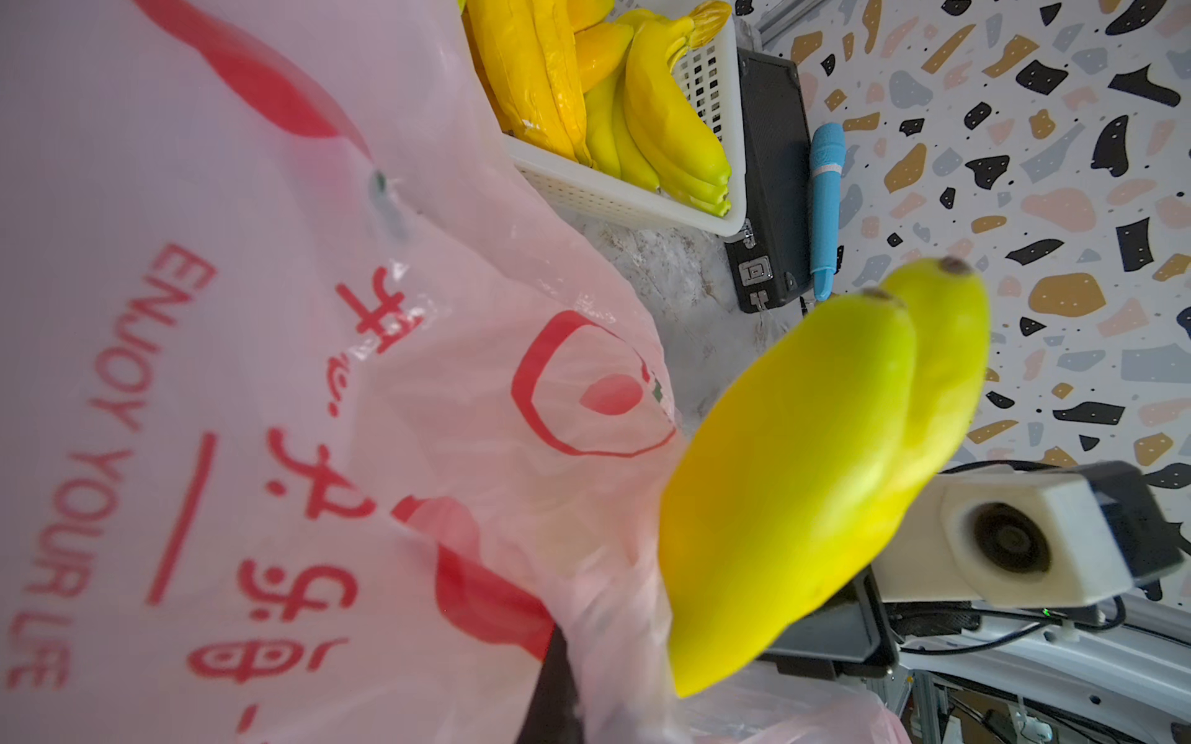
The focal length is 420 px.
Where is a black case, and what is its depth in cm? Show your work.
Location: (771, 246)
Endpoints: (766, 55), (769, 308)
Size in pixels = sqrt((769 - 766)**2 + (308 - 55)**2) = 253 px
Real size ~ 31.0 cm
Depth = focal length * real size / size in pixels = 420 * 31.0 / 253 = 51.5 cm
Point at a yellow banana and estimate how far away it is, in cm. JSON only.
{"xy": [602, 44], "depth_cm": 33.6}
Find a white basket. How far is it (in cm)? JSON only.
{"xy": [572, 184], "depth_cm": 26.6}
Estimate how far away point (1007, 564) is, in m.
0.13
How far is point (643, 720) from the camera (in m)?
0.06
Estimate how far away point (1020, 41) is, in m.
0.51
